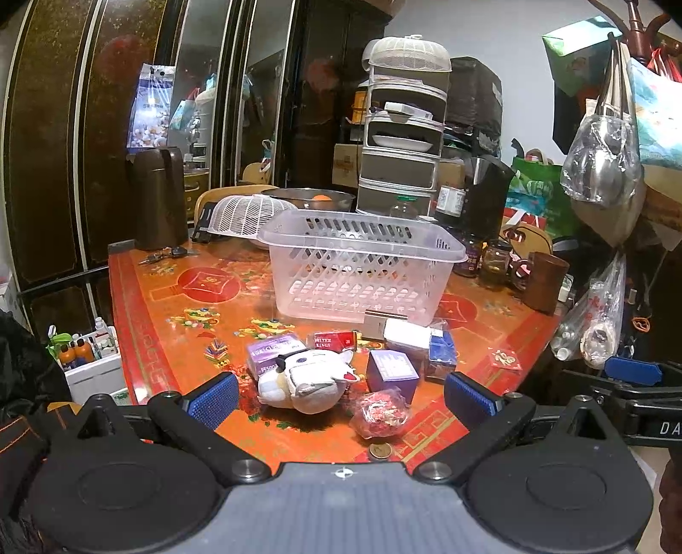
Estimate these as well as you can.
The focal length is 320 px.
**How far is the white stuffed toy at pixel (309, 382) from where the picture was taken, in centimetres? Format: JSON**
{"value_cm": 25.8}

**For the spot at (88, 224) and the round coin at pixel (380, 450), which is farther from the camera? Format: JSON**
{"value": "spot at (88, 224)"}

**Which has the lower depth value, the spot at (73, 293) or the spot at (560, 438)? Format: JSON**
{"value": "spot at (560, 438)"}

